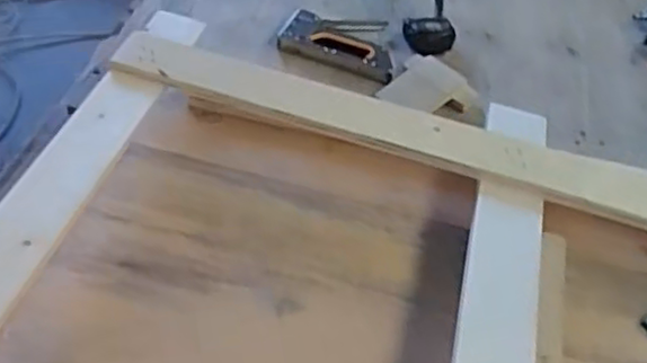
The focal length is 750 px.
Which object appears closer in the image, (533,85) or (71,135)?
(71,135)

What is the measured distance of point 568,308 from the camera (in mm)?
796

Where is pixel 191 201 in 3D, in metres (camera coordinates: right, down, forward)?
(-0.151, 0.023, 0.847)

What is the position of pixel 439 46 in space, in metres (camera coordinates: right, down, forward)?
(0.166, -0.195, 1.100)

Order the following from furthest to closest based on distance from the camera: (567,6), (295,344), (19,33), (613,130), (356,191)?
1. (19,33)
2. (567,6)
3. (613,130)
4. (356,191)
5. (295,344)

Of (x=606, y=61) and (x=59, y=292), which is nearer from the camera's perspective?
(x=59, y=292)

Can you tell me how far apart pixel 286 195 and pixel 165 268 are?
0.168 m

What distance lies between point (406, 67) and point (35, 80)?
1.217m

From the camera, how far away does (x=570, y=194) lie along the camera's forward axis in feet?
2.760

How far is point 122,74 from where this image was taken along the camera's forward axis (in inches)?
33.06

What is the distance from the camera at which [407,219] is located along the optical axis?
2.804ft

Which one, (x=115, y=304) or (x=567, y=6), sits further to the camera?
(x=567, y=6)

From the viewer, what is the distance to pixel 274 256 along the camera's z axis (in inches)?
31.65

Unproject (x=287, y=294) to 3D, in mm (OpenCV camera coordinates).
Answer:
(-37, 116, 772)

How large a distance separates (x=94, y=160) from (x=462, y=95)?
503 mm

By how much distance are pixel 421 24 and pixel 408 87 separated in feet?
0.435

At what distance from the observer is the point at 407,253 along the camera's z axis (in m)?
0.824

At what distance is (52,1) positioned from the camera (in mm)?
2119

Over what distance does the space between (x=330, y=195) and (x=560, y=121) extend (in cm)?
35.8

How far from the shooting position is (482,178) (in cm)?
84.3

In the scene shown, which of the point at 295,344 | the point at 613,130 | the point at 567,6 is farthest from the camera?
the point at 567,6

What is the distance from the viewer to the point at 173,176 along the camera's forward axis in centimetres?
86.9

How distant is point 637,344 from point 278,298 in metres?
0.357
